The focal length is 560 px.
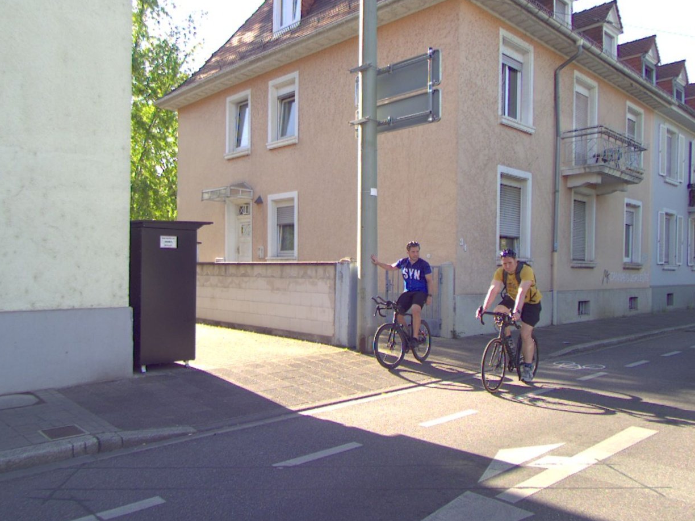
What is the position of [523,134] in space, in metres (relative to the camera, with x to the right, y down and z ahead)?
(4.23, -2.97, 14.58)

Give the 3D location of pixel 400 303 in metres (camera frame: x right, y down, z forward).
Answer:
(0.77, 0.63, 8.75)

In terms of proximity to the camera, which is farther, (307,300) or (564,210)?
(564,210)

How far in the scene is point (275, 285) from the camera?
11325mm

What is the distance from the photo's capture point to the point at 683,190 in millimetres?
24637

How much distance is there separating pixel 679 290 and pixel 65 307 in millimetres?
24121

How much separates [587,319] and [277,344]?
35.0ft

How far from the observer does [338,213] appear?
14.9 m

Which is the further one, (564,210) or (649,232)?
(649,232)

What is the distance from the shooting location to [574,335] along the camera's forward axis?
44.0 feet

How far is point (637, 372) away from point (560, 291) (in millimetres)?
6816

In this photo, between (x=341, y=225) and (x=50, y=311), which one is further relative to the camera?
(x=341, y=225)

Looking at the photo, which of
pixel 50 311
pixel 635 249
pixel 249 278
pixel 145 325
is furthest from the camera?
pixel 635 249

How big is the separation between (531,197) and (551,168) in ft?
4.54

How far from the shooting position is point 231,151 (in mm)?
17958

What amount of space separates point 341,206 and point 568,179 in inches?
256

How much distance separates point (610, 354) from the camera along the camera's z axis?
11.3 meters

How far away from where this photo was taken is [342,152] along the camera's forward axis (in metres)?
14.8

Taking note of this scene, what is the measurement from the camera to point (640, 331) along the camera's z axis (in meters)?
14.8

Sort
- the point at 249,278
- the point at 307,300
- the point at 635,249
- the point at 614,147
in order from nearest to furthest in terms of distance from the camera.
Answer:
the point at 307,300 < the point at 249,278 < the point at 614,147 < the point at 635,249

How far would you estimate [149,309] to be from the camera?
7.12 metres

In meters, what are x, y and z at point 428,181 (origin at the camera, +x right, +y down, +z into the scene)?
(1.77, -1.70, 13.07)

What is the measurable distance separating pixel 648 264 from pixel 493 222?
427 inches
